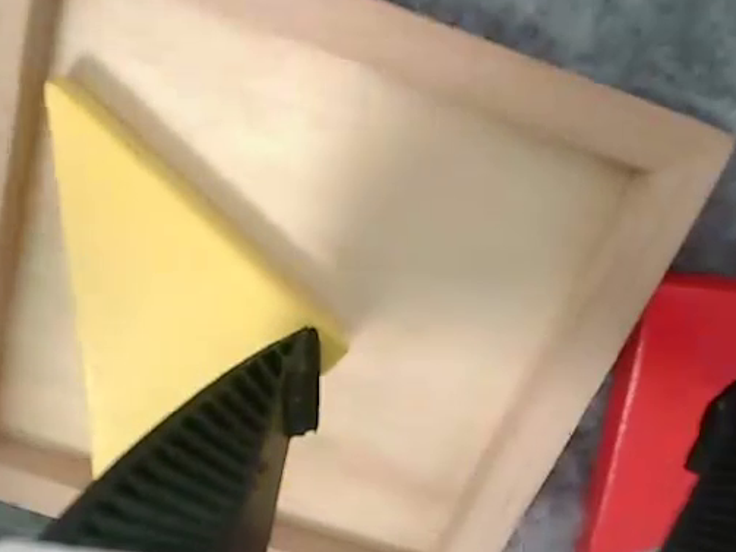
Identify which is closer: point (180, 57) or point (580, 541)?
point (180, 57)

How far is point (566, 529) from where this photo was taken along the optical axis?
0.161m

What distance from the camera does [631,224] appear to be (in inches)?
4.78

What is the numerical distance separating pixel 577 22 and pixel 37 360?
137 millimetres

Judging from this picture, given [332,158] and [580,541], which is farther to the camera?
[580,541]

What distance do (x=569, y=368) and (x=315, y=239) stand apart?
0.056 metres

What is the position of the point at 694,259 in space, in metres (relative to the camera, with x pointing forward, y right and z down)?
(0.131, 0.063, -0.003)

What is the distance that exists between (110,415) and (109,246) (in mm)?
42

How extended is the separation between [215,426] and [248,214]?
0.158 feet

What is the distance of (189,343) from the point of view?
142 millimetres

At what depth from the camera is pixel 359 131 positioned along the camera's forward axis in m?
0.124

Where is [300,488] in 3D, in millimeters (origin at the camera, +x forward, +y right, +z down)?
(162, -16, 51)

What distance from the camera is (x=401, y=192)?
12.8 centimetres

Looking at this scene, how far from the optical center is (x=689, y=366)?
0.132 metres

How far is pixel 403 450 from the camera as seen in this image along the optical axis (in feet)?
0.504

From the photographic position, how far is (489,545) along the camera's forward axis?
15.3 cm

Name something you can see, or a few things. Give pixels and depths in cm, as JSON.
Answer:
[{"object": "large yellow triangle", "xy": [157, 277], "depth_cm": 13.7}, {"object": "square wooden tray", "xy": [675, 210], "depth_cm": 11.7}]
